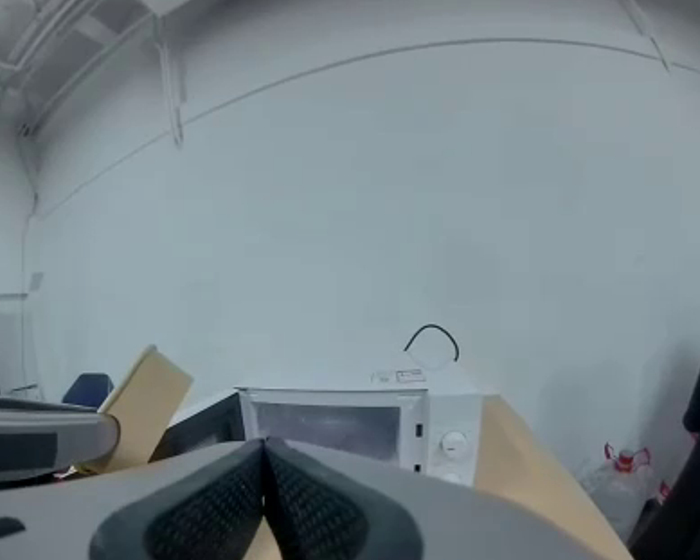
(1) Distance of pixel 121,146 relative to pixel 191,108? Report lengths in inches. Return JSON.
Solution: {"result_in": 20.6}
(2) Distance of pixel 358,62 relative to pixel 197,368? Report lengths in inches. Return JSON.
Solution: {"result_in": 59.3}
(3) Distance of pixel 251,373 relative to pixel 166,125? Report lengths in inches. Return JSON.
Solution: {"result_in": 51.9}
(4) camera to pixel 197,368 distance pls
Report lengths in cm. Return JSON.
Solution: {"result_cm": 104.5}
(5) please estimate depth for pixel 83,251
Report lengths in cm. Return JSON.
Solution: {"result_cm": 114.3}
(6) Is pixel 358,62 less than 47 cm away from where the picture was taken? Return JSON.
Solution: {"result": false}
